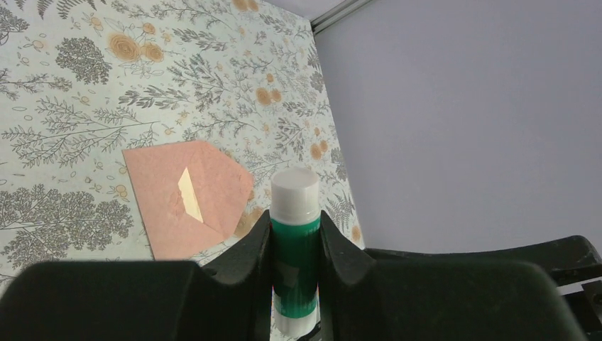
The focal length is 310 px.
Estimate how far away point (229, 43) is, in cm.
58.0
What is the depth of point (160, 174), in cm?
42.7
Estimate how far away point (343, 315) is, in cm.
6.6
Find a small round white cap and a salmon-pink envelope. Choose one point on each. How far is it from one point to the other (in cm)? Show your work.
Small round white cap: pixel (295, 181), depth: about 10.8 cm
Salmon-pink envelope: pixel (193, 185), depth: about 46.2 cm
Difference across the image: about 16.4 cm
Depth difference = 46.2 - 10.8 = 35.4 cm
Straight-line distance = sqrt(difference across the image^2 + depth difference^2) = sqrt(16.4^2 + 35.4^2) = 39.0 cm
